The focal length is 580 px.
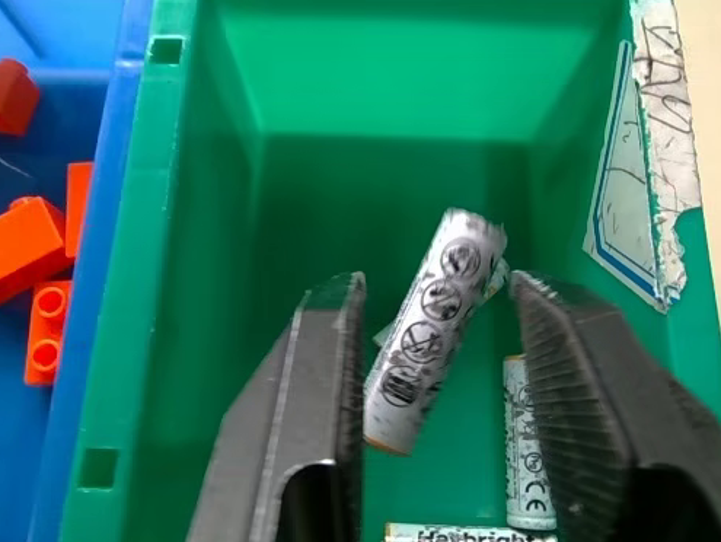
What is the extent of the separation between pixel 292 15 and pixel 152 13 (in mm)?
35

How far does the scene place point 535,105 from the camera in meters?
0.180

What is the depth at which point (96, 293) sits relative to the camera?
4.68 inches

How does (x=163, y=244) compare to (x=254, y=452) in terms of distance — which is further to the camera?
(x=163, y=244)

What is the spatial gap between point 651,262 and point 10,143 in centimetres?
21.7

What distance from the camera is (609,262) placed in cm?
13.5

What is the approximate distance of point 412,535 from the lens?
15.3 cm

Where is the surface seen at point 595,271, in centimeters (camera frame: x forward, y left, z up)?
(14.4, -5.9, 0.0)

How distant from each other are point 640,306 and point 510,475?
0.068m

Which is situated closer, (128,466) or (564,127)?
(128,466)

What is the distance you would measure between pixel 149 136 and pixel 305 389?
81 millimetres

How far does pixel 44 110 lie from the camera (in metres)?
0.214

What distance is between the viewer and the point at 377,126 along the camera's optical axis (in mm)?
196

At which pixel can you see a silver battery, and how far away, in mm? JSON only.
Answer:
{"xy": [427, 327], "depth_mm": 134}

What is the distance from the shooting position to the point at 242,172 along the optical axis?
0.183m

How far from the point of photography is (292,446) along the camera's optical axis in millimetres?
62

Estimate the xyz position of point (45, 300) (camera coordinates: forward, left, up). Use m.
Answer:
(0.180, 0.099, -0.009)
